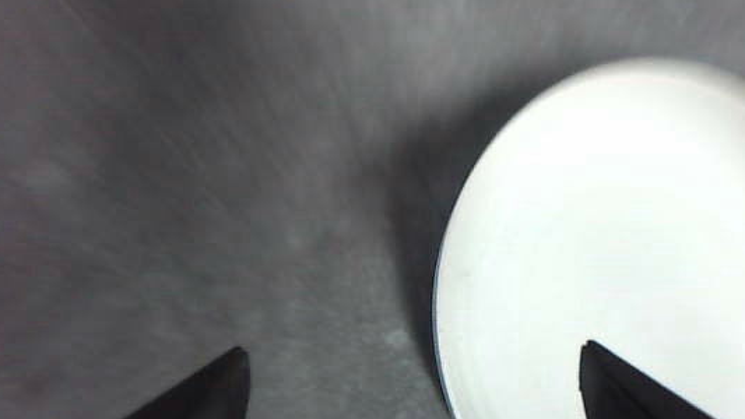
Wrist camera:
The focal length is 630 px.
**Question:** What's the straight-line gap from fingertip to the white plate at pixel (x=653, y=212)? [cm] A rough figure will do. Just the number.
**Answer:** 20

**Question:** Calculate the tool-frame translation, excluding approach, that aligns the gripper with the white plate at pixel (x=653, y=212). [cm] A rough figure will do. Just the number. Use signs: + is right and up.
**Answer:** (11, -3)

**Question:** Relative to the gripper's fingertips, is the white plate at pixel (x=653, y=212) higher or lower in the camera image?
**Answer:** higher

